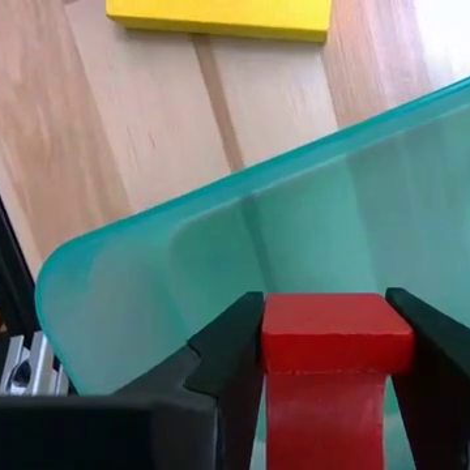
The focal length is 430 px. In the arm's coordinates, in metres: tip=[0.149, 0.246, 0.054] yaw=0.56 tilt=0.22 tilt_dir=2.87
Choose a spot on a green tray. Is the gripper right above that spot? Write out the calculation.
Green tray: at (377, 222)
Going straight down, the gripper lands at: (320, 308)
Gap right in the picture ≈ 0.018 m
Gap up in the picture ≈ 0.014 m
Picture right, in the arm's axes = (cos(yaw), sin(yaw)) = (cos(0.56), sin(0.56)) = (0.847, 0.531)
Picture up, in the arm's axes = (-sin(yaw), cos(yaw)) = (-0.531, 0.847)
Move = gap right × picture right + gap up × picture up = 0.018 × (0.847, 0.531) + 0.014 × (-0.531, 0.847) = (0.008, 0.021) m
Goal = tip + move = (0.149, 0.246) + (0.008, 0.021) = (0.157, 0.267) m
Distance to move = √(0.008² + 0.021²) = 0.022 m
Lined up (within 0.02 m)? 0.022 ≥ 0.02, so no
